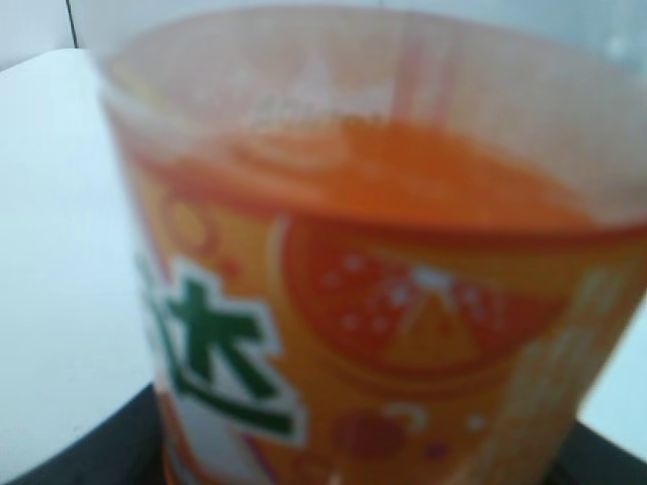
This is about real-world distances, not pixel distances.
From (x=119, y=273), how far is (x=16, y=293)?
2.00 inches

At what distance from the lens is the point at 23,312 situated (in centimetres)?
25.4

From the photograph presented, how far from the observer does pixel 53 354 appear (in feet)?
0.764

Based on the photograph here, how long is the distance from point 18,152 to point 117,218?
0.134 meters

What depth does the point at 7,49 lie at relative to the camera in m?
0.587

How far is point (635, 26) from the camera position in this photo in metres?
0.586

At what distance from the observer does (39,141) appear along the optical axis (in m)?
0.411

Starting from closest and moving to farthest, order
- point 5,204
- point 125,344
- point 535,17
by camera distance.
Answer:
point 125,344, point 5,204, point 535,17

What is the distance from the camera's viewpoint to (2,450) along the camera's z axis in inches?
7.58

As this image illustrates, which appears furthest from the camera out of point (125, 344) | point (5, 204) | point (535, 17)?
point (535, 17)

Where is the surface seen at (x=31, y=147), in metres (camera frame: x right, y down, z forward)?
(-0.234, -0.063, 0.403)

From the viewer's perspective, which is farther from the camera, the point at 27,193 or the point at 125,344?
the point at 27,193

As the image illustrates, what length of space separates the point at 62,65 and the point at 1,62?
0.229ft

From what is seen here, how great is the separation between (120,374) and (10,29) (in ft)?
1.774

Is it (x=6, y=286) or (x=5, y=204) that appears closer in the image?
(x=6, y=286)

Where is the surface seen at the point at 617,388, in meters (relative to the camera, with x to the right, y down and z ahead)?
(0.138, 0.077, 0.237)

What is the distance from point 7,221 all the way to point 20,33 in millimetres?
399

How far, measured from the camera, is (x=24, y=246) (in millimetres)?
298

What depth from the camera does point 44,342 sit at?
239mm

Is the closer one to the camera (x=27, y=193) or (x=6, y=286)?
(x=6, y=286)

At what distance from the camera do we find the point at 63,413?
0.683 feet

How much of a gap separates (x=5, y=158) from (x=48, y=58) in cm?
25.5

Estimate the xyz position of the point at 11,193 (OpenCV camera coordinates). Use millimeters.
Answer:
(-214, -22, 345)
